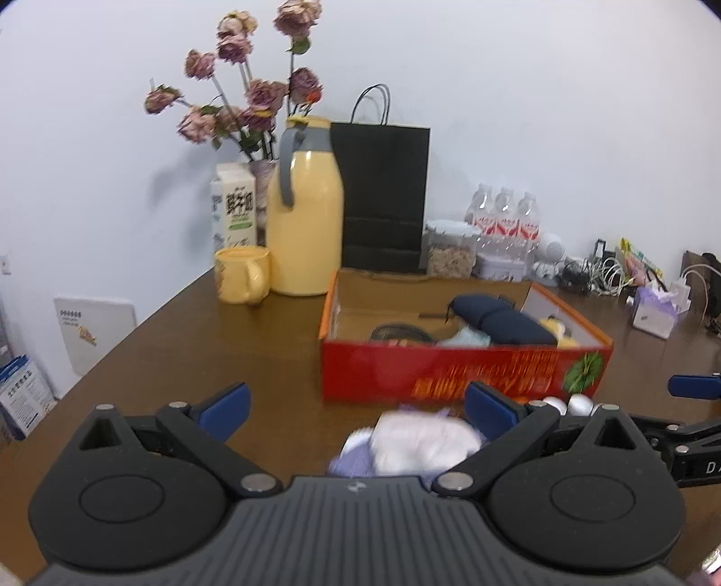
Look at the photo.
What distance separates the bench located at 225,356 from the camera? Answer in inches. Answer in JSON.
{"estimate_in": 15.0}
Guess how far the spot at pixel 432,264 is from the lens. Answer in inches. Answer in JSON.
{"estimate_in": 27.5}
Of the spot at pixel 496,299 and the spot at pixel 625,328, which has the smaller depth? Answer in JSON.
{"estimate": "spot at pixel 496,299"}
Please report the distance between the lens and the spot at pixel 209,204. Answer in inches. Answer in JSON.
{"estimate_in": 30.4}
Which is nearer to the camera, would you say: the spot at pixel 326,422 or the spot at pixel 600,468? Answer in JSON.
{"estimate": "spot at pixel 600,468"}
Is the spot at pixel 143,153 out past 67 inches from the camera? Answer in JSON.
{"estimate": false}
